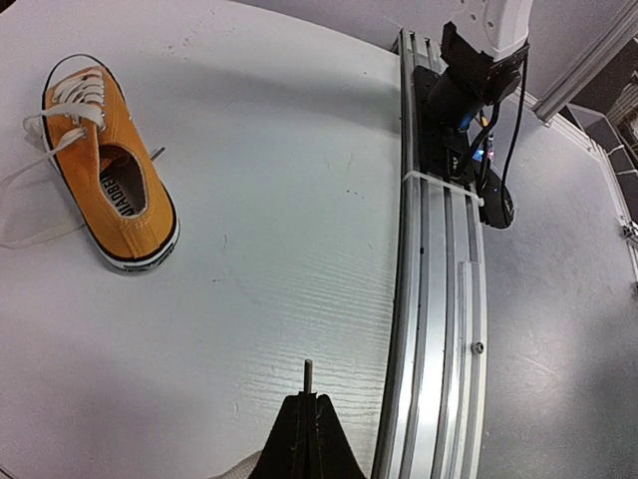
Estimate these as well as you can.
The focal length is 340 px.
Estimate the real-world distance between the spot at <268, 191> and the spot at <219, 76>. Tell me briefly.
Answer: Roughly 15.9 cm in a straight line.
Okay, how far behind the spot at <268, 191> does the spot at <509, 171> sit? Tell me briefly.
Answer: Just about 10.7 cm.
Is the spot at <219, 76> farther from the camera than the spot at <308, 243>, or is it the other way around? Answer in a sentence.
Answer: It's the spot at <219, 76>.
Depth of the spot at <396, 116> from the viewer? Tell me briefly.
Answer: Approximately 39.3 cm.
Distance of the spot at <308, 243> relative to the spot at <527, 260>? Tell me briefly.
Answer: Roughly 25.9 cm in a straight line.
